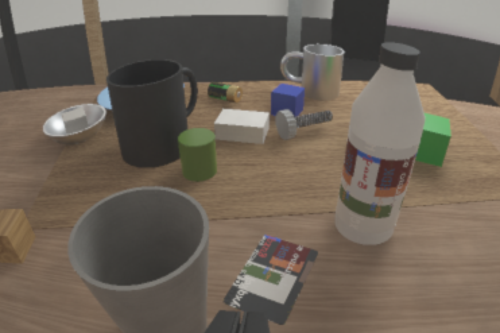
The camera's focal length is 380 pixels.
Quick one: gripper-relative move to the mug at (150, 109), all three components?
131 mm to the left, 104 mm up, 295 mm forward
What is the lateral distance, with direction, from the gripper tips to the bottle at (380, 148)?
89 mm to the right
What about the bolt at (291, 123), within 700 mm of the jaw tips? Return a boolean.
true
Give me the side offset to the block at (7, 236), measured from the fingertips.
239 mm to the left
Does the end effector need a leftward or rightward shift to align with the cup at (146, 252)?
left
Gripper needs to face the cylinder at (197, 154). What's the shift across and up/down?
77 mm to the left, 54 mm up
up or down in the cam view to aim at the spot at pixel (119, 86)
up
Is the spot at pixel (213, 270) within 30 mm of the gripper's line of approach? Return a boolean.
false
